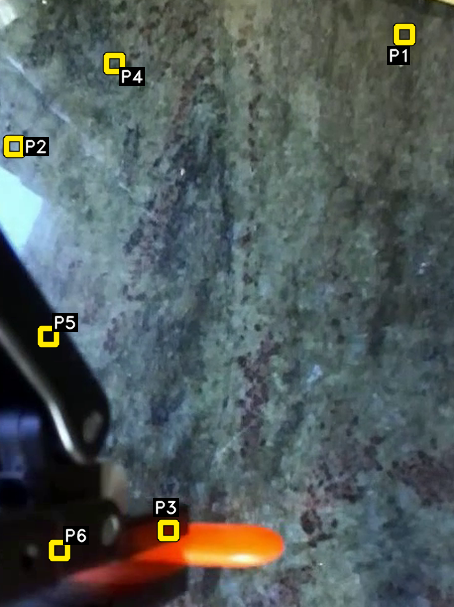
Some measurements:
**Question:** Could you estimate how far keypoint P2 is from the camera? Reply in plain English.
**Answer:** Approximately 35.2 centimetres.

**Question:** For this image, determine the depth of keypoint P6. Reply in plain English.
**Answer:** It's about 10.0 centimetres away.

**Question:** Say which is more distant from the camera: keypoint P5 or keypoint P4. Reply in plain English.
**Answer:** Keypoint P4 is farther.

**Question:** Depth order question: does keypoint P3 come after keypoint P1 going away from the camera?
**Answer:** no

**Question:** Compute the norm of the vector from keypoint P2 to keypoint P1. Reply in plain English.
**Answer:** Approximately 17.8 centimetres.

